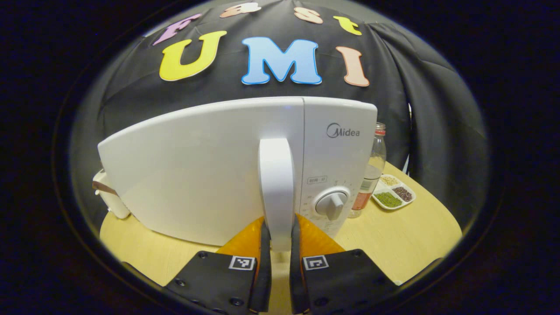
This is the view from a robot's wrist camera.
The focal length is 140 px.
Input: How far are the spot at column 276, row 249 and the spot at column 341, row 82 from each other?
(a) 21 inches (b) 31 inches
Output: (b)
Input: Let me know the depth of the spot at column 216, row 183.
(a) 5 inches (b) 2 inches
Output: (a)
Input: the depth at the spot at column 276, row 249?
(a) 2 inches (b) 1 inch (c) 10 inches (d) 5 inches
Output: (d)
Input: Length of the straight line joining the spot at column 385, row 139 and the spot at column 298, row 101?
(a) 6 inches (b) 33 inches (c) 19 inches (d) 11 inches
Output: (b)
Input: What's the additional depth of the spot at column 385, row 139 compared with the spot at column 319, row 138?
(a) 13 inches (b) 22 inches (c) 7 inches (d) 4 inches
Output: (b)
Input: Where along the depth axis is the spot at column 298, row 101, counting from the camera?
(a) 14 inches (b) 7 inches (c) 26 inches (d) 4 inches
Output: (d)
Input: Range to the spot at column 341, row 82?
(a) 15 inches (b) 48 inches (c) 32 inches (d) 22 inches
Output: (d)
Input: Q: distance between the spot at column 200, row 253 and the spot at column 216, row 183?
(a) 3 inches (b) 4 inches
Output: (a)
